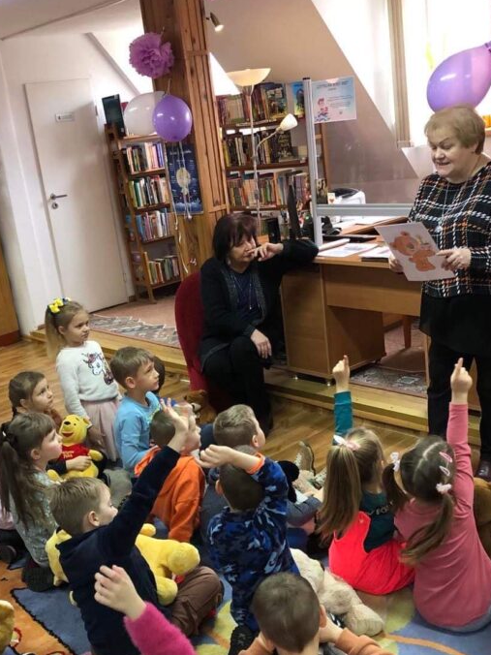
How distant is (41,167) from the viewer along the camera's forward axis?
21.8 ft

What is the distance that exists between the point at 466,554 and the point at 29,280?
5231 mm

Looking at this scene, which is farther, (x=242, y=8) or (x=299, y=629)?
(x=242, y=8)

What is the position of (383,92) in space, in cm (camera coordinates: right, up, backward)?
(103, 176, -584)

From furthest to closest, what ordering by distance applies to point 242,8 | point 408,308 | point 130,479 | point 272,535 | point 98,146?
point 98,146, point 242,8, point 408,308, point 130,479, point 272,535

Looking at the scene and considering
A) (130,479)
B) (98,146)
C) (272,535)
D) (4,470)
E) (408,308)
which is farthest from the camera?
(98,146)

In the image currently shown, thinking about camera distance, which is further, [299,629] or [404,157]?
[404,157]

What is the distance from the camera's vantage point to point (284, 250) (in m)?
4.14

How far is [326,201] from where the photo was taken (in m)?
5.14

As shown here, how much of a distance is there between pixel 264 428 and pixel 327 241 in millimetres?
1311

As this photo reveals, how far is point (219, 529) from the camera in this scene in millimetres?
2065

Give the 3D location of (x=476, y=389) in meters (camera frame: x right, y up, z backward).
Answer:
(1.00, -0.27, -3.36)

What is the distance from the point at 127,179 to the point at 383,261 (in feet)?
12.3

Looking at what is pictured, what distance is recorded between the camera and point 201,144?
15.3ft

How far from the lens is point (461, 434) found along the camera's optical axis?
93.0 inches

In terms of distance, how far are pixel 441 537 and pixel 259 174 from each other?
4.57m

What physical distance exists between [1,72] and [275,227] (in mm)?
3172

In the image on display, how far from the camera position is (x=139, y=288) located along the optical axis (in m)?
7.46

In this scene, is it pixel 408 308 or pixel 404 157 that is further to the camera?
pixel 404 157

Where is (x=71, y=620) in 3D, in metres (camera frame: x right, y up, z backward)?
(-0.62, -1.05, -2.69)

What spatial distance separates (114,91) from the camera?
7232mm

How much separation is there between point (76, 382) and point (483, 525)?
6.54 feet

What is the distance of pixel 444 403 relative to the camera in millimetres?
3309
